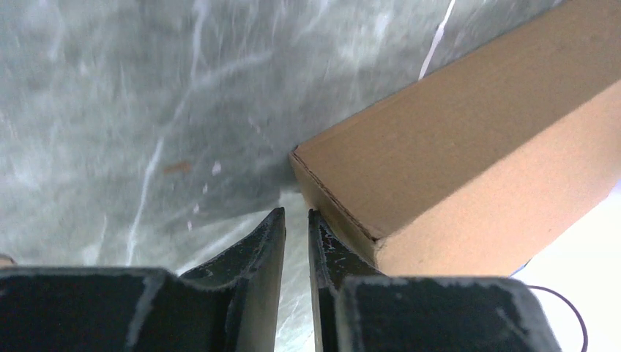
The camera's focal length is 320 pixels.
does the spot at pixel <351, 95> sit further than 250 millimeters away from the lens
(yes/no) no
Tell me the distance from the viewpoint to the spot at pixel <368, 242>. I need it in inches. 4.2 inches
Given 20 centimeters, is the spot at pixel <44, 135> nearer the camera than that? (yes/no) yes
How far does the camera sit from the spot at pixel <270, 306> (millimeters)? 97 millimeters
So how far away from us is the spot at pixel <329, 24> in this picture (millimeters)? 114 millimeters
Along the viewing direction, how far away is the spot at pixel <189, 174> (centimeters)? 12.0 centimeters
